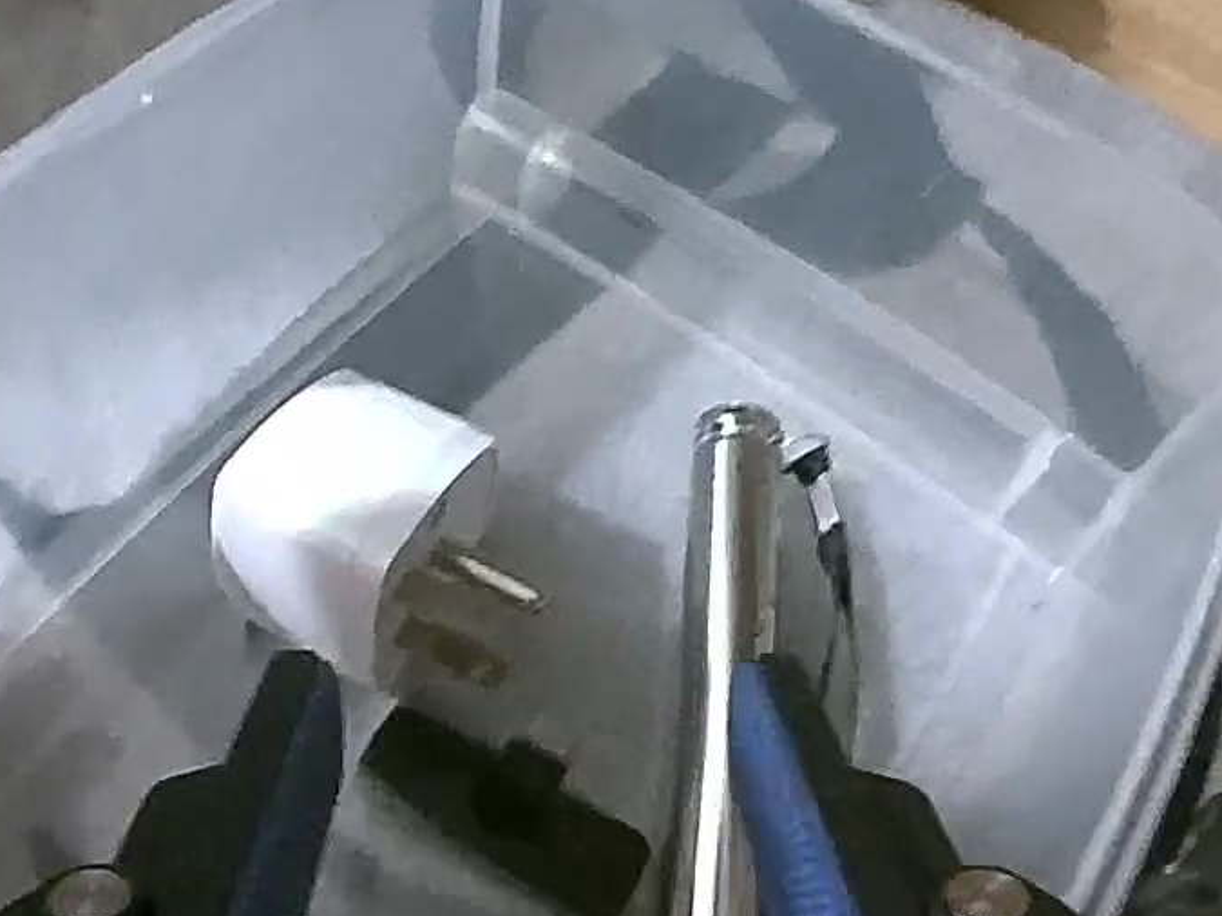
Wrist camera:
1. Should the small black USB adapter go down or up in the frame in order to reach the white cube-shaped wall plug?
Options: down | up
up
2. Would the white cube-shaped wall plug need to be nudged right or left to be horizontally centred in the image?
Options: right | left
right
